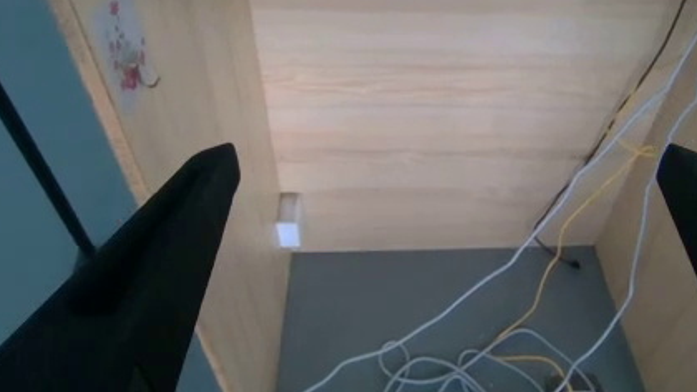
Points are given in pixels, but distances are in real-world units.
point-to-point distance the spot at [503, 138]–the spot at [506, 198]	168mm
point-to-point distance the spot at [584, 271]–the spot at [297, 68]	773mm
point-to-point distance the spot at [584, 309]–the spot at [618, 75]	516mm
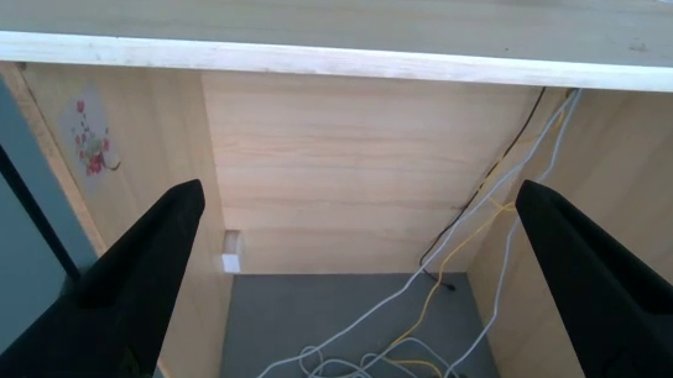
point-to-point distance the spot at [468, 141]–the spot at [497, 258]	362mm
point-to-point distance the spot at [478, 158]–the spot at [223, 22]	798mm
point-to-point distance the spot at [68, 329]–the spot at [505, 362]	1163mm
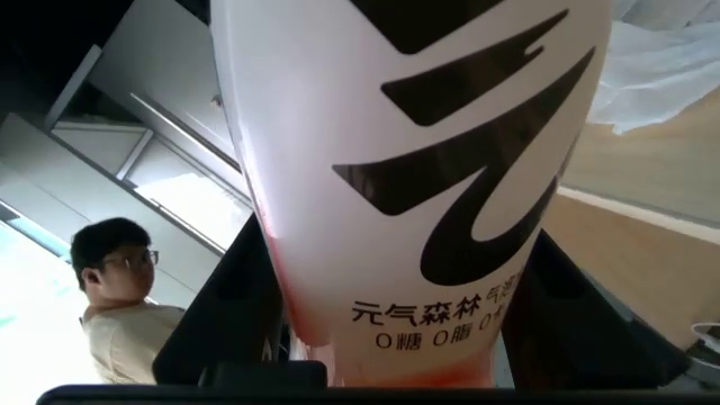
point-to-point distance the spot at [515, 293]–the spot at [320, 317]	47mm
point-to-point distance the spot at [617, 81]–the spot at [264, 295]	355mm
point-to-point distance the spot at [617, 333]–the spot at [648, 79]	299mm
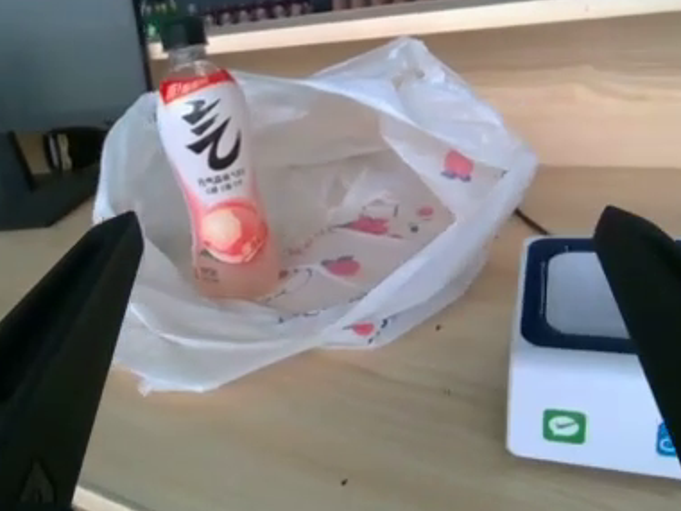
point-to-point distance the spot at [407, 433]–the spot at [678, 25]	432mm
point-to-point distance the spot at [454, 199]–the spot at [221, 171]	191mm
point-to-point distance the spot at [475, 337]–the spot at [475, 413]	65mm
